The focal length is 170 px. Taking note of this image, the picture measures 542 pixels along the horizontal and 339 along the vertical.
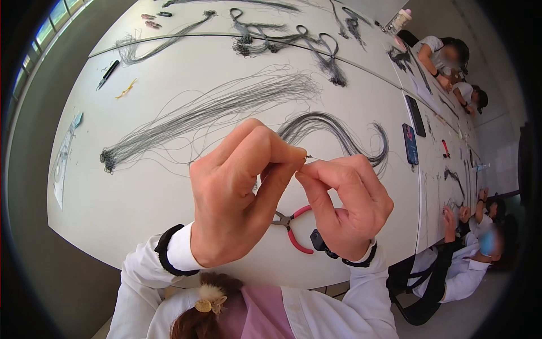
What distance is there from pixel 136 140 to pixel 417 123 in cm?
84.4

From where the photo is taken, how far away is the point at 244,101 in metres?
0.332

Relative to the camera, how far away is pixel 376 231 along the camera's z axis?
101 millimetres

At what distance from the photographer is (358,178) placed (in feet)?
0.354

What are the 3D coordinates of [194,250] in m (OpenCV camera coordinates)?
(-0.060, 0.069, 0.122)

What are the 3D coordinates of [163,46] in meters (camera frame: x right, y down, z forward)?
(-0.284, -0.327, 0.325)

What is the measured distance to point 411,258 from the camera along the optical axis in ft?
1.969

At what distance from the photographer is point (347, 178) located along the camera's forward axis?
0.106m

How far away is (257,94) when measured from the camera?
0.340 m

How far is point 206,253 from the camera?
0.373 feet

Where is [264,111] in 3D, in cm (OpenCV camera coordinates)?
(-0.7, -10.9, 33.7)

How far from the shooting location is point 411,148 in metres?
0.420

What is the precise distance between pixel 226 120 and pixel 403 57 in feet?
3.176

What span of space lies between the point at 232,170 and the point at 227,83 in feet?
1.022

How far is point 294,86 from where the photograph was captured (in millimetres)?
363
